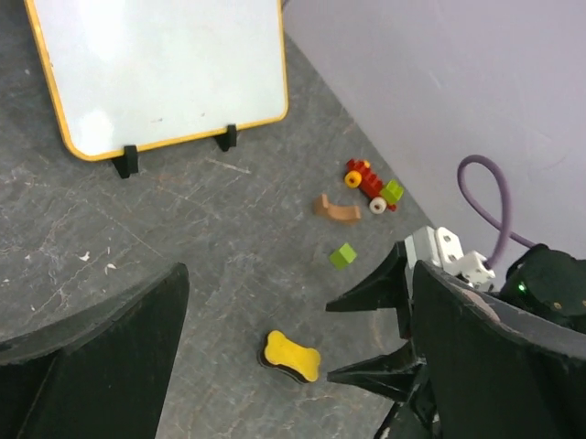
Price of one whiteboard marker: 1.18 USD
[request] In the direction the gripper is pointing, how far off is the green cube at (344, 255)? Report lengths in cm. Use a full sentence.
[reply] Looking down the gripper's axis, the fingertips are behind the green cube at (344, 255) by 24.3 centimetres.
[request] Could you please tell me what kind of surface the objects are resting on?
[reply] A dark grey, scuffed surface
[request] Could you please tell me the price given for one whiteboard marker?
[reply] 1.18 USD
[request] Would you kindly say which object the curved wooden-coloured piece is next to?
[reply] It is next to the colourful toy with wheels.
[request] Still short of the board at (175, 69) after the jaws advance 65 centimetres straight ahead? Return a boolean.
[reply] false
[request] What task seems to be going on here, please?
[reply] Possibly picking up the yellow and black eraser
